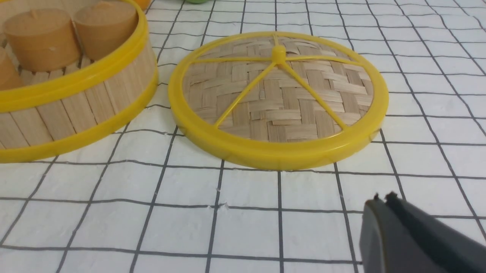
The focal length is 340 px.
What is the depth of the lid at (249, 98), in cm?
34.3
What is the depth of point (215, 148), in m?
0.312
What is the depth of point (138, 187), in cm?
29.7
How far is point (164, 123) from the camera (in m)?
0.356
